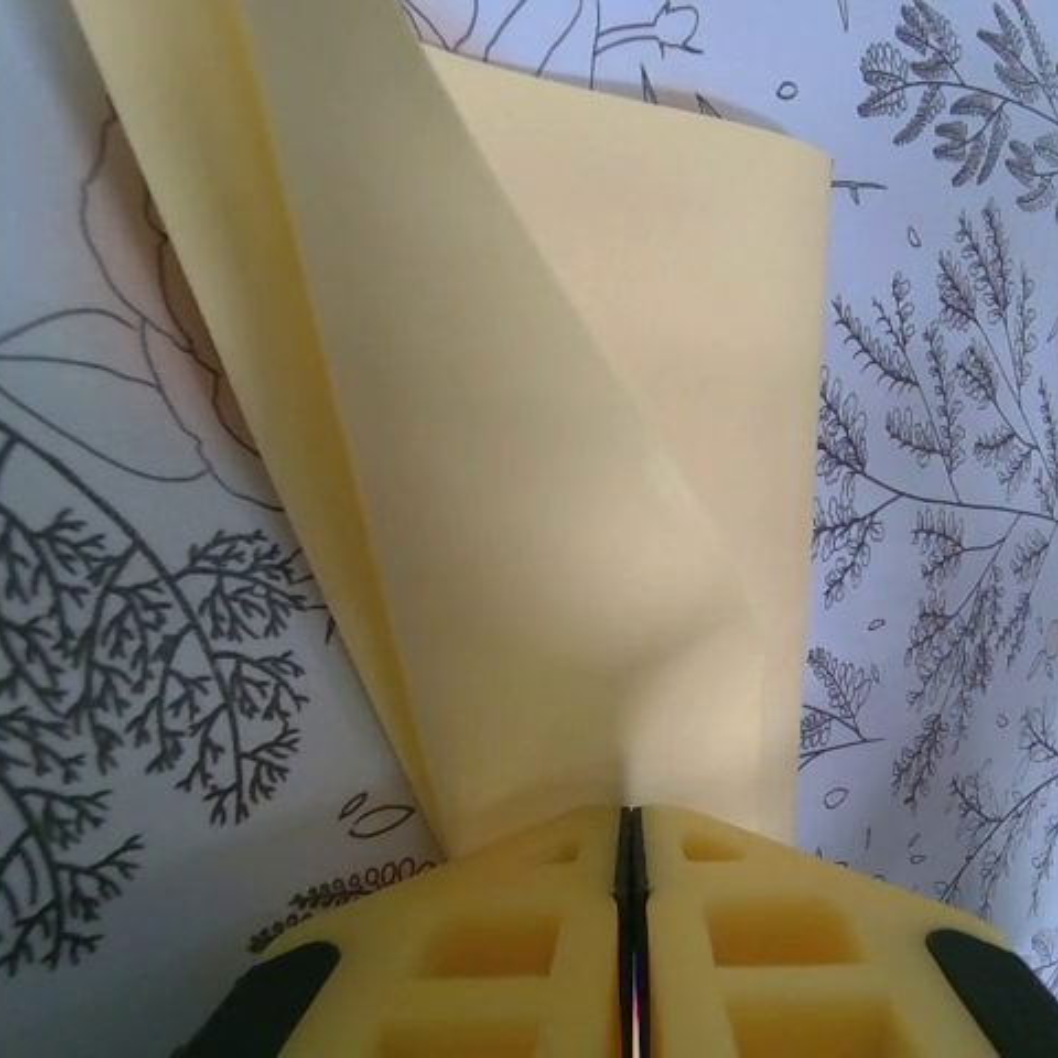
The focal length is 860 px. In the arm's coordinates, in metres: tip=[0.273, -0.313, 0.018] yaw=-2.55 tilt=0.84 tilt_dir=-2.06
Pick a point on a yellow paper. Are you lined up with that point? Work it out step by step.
Yellow paper: pixel (541, 292)
Spot straight below the gripper: (599, 831)
Gap right in the picture ≈ -0.009 m
Gap up in the picture ≈ 0.058 m
Picture right, in the arm's axes = (cos(yaw), sin(yaw)) = (cos(-2.55), sin(-2.55)) = (-0.830, -0.558)
Picture up, in the arm's axes = (-sin(yaw), cos(yaw)) = (0.558, -0.830)
Move = gap right × picture right + gap up × picture up = -0.009 × (-0.830, -0.558) + 0.058 × (0.558, -0.830) = (0.040, -0.043) m
Target = tip + move = (0.273, -0.313) + (0.040, -0.043) = (0.313, -0.356) m
Length of the move = √(0.040² + (-0.043)²) = 0.059 m
Lined up (within 0.02 m)? 0.059 ≥ 0.02, so no
